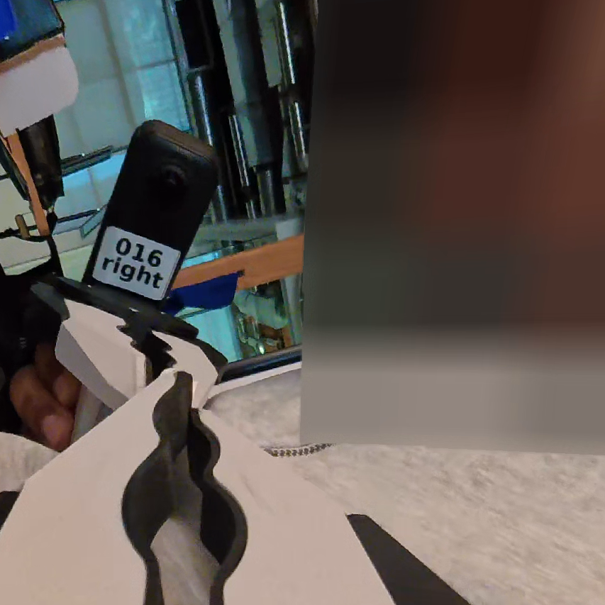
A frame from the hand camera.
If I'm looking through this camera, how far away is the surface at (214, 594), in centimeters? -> Somewhere near 7.1 cm.
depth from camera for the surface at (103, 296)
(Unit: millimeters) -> Close to 263 mm.
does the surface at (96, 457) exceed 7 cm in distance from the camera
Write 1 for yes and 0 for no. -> 1
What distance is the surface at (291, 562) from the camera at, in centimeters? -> About 7.8 cm from the camera.
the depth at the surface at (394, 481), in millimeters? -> Depth: 215 mm.
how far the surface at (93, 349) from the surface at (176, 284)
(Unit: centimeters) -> About 282.4 cm.
